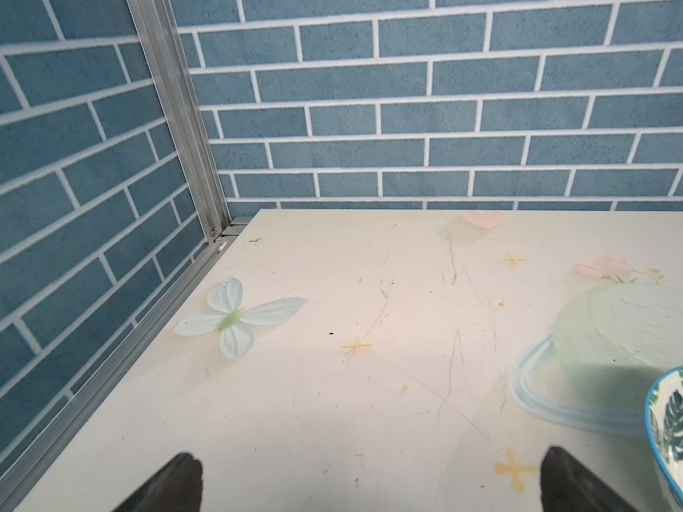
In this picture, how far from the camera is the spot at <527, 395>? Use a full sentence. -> The spot at <527, 395> appears at a camera distance of 23.0 centimeters.
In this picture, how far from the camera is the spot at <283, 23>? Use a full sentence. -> The spot at <283, 23> appears at a camera distance of 41.9 centimeters.
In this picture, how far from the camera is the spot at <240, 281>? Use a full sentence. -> The spot at <240, 281> appears at a camera distance of 36.7 centimeters.
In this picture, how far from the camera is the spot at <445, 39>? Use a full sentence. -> The spot at <445, 39> appears at a camera distance of 39.2 centimeters.
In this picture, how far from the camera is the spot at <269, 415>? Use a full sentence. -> The spot at <269, 415> appears at a camera distance of 24.3 centimeters.
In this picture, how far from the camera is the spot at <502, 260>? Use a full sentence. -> The spot at <502, 260> appears at a camera distance of 35.1 centimeters.
